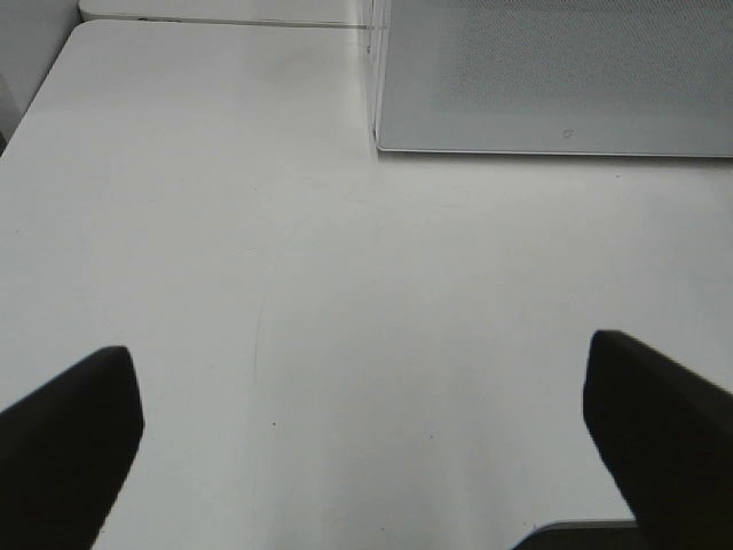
Distance from the white table at [322, 298] to the surface at [310, 448] in centimeters?
About 12 cm.
Distance from the surface at [609, 320] to the surface at [301, 163] in centimeters?
About 30 cm.
Distance from the surface at [682, 64] to the surface at [505, 76] in centimeters?
About 15 cm.
Distance from the surface at [345, 118] to the surface at [464, 466] in centimeters?
About 37 cm.
